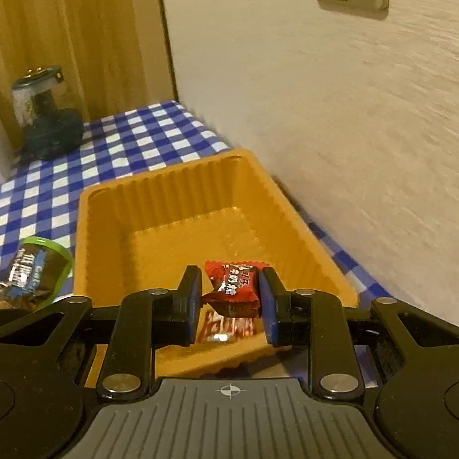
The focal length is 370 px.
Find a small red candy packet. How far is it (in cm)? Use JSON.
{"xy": [234, 297], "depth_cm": 13.0}
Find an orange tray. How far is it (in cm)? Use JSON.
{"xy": [218, 207], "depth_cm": 46.6}
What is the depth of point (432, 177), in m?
0.24
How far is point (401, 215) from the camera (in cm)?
28.7
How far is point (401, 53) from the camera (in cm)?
23.3
